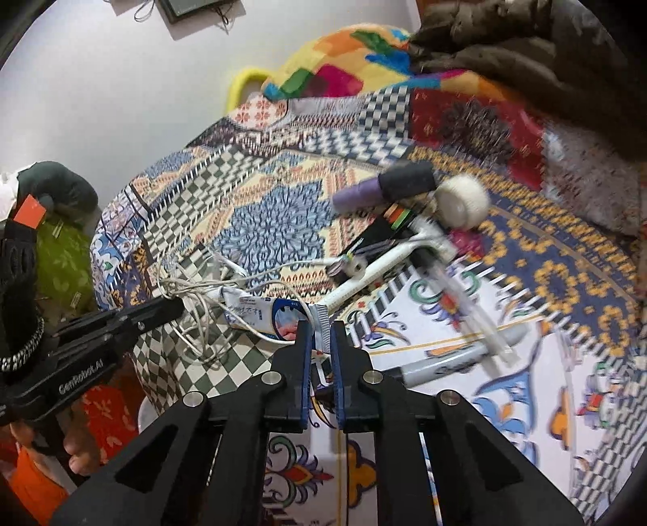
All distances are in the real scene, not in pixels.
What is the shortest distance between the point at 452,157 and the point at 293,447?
27.9 cm

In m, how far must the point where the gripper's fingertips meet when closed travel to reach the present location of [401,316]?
0.053

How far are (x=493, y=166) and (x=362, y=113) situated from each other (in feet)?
0.747

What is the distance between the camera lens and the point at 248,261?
0.689ft

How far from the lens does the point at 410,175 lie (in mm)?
163

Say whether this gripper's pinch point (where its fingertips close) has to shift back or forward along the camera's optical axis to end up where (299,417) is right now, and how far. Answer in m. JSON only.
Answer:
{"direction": "back", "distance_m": 0.067}

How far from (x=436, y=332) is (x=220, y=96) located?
1309 mm

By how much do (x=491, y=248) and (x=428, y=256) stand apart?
52 mm

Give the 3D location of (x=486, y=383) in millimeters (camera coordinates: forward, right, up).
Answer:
(103, 94, -64)

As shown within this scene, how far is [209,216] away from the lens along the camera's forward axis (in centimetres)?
27.9

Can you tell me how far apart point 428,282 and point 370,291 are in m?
0.039

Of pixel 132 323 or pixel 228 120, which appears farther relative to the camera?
pixel 228 120

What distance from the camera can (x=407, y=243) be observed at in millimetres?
149

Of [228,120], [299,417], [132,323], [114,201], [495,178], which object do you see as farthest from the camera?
[228,120]

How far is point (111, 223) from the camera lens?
31.6cm

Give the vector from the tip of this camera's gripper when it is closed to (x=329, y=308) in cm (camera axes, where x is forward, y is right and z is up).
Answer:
(2.4, 0.7, 1.1)

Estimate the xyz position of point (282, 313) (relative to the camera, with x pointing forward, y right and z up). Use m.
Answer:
(0.131, -0.018, -0.025)

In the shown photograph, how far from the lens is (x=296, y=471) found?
10.7 cm

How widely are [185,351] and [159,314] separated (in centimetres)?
4.8

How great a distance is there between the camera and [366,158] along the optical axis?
24.4 centimetres

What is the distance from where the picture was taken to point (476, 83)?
205 mm

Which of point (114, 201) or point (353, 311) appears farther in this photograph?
point (114, 201)

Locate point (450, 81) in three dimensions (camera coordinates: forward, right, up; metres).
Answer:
(0.226, 0.179, 0.248)

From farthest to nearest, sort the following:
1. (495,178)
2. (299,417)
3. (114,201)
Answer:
(114,201), (495,178), (299,417)

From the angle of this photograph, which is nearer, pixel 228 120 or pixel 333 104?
pixel 333 104

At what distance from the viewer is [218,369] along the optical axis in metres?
0.158

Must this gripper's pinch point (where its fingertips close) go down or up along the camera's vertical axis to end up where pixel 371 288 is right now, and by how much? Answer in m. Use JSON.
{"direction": "up", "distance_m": 0.023}
